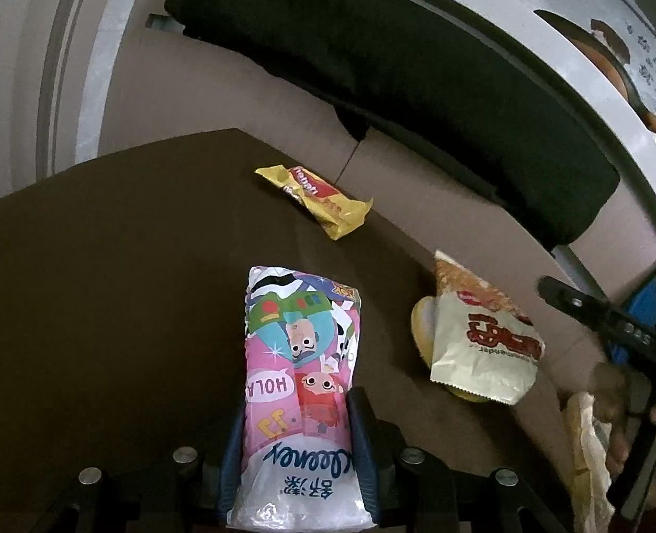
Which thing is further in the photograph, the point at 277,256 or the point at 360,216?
the point at 360,216

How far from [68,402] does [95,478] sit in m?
0.07

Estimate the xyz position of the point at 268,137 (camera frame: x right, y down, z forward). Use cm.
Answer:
(-7.9, -18.4, 42.3)

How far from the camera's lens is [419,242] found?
1.338 ft

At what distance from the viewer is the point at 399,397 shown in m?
0.19

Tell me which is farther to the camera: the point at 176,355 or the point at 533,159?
the point at 533,159

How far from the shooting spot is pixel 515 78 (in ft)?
0.91

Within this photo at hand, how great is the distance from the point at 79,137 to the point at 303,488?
0.70 m

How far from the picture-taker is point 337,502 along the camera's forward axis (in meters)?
0.08

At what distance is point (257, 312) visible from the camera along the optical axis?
118 millimetres

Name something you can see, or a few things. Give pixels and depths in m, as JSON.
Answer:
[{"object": "pink cartoon-printed tissue pack", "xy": [299, 375], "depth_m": 0.103}]

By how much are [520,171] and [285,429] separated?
0.37 m

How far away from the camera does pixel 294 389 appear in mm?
97

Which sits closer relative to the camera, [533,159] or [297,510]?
[297,510]

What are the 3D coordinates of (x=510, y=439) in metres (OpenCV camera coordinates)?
(0.166, 0.143, 0.220)

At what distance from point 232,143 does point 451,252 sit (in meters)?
0.31

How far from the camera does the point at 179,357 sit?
136 mm

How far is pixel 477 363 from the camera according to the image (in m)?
0.21
